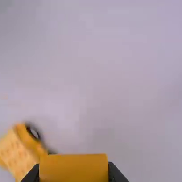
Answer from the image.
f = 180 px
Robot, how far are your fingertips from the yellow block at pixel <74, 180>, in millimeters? 17
